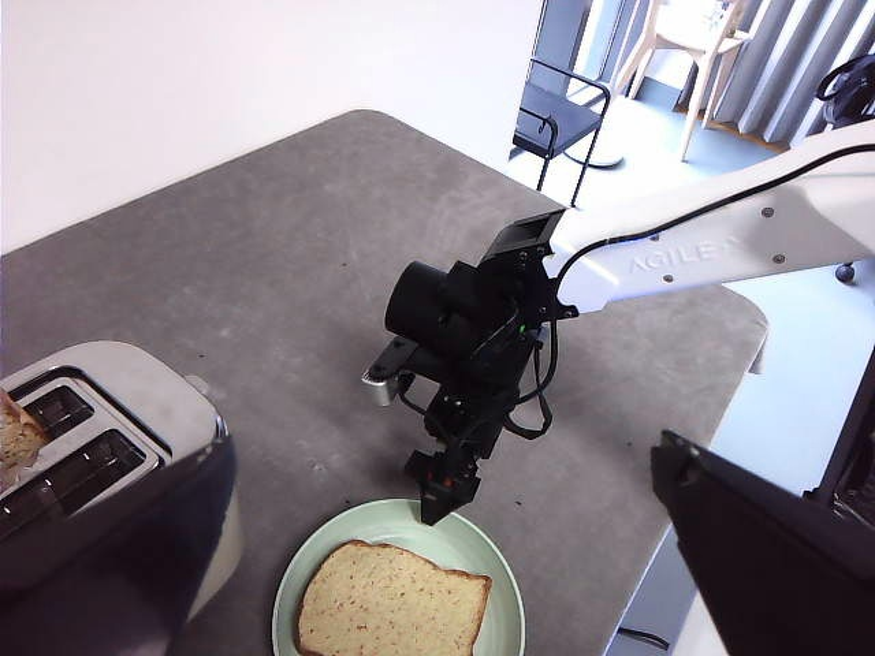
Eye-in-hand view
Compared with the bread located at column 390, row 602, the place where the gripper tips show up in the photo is higher.
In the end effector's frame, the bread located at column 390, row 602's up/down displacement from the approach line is 32.1 cm down.
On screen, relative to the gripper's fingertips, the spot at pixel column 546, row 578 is lower.
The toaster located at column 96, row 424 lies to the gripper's left.
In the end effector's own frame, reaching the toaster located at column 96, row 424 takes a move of 23.0 cm left, 13.0 cm down and 25.5 cm forward.
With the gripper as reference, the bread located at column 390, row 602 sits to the left.
